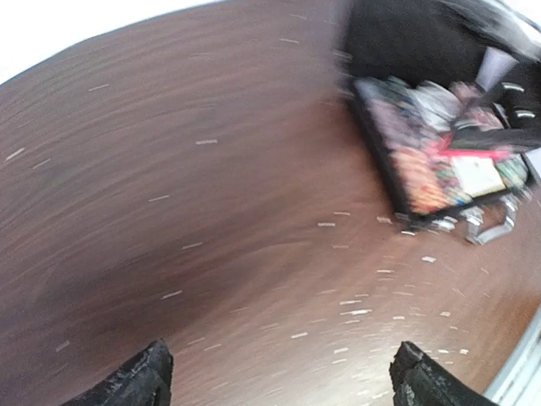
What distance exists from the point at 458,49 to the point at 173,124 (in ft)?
1.263

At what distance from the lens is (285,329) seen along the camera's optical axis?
0.779 feet

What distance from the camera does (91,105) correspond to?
304 millimetres

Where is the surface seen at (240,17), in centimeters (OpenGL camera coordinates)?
(-5.1, 30.4, -41.1)

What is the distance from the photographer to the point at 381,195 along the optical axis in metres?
0.307

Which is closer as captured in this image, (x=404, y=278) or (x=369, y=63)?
(x=404, y=278)

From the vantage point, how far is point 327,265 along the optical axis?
0.266 m

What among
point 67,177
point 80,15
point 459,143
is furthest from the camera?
point 80,15

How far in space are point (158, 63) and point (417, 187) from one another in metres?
0.356

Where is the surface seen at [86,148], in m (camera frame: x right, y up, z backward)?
(-0.208, 0.063, -0.280)

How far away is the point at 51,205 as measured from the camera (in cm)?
24.8

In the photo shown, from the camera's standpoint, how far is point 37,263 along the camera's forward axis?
0.730ft

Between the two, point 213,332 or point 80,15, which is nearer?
point 213,332

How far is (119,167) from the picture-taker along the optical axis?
0.909 ft

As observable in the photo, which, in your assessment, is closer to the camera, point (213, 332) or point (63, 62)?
point (213, 332)

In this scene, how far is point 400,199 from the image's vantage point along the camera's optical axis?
28.1 cm

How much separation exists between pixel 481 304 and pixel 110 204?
43.0cm

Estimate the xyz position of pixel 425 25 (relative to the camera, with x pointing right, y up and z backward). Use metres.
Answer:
(0.183, 0.213, -0.268)

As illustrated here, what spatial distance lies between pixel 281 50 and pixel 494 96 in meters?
0.298

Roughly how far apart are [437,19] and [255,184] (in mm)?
293

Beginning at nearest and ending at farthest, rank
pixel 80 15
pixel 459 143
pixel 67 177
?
pixel 459 143, pixel 67 177, pixel 80 15

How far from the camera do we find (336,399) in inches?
8.48

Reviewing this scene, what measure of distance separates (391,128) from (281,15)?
29.3cm
